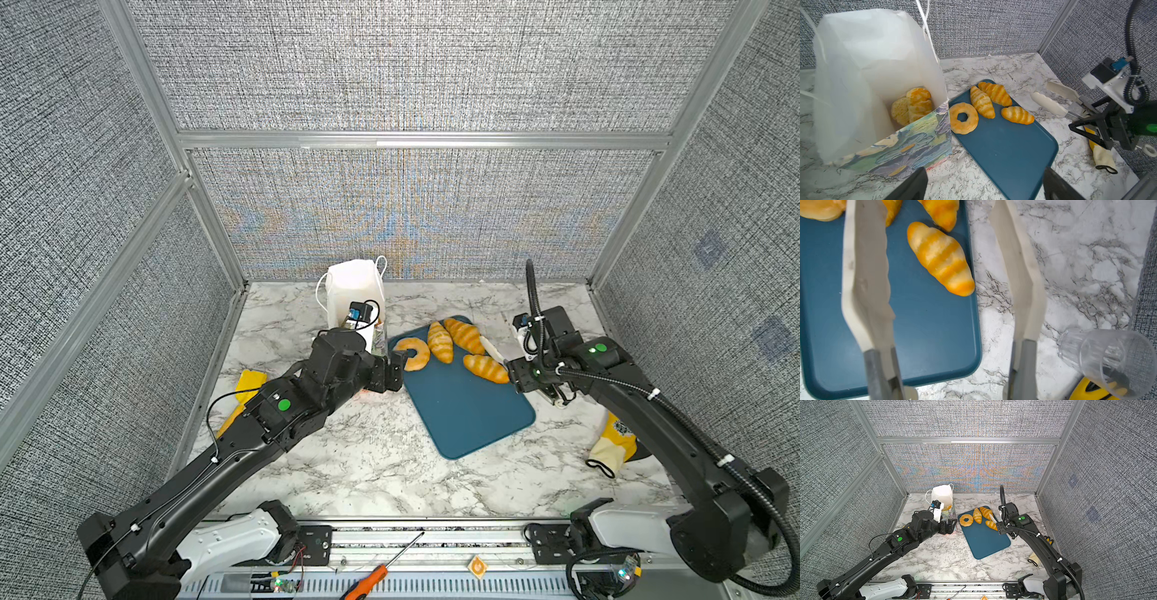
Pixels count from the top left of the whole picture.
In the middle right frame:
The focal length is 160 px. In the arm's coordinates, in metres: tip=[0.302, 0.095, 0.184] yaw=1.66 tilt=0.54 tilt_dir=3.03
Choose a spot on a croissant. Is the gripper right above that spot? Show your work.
Croissant: pixel (939, 258)
Spot straight below the gripper: (945, 339)
Offset right in the picture ≈ -0.010 m
Offset up in the picture ≈ 0.114 m
Picture right, in the arm's axes = (cos(yaw), sin(yaw)) = (cos(1.66), sin(1.66)) = (-0.089, 0.996)
Picture up, in the arm's axes = (-sin(yaw), cos(yaw)) = (-0.996, -0.089)
Move = offset right × picture right + offset up × picture up = -0.010 × (-0.089, 0.996) + 0.114 × (-0.996, -0.089) = (-0.113, -0.020) m
Goal = tip + move = (0.302, 0.095) + (-0.113, -0.020) = (0.189, 0.075) m
Length of the move = √((-0.113)² + (-0.020)²) = 0.115 m
Lined up (within 0.02 m)? 0.115 ≥ 0.02, so no
